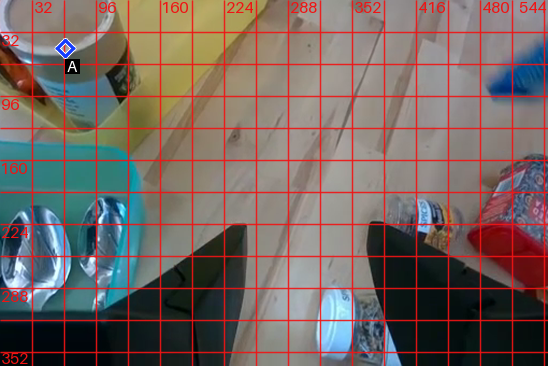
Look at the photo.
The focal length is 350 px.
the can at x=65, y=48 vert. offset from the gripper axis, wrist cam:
2.2 inches up
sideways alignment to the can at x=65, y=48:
4.7 inches left
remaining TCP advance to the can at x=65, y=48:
3.6 inches
